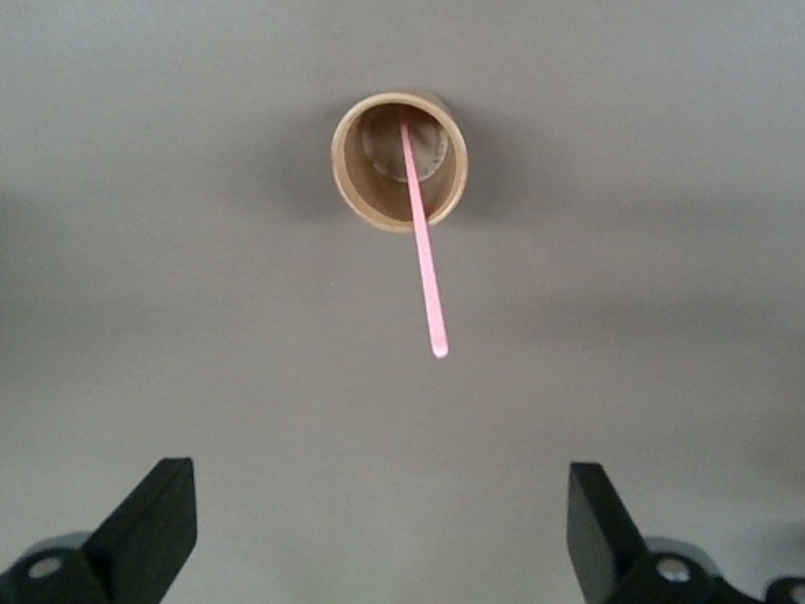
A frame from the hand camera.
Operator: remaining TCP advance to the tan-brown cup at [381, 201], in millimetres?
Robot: 270 mm
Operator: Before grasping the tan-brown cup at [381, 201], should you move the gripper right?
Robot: No
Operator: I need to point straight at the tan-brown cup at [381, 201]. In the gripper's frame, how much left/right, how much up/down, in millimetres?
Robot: Left: 19 mm; up: 58 mm
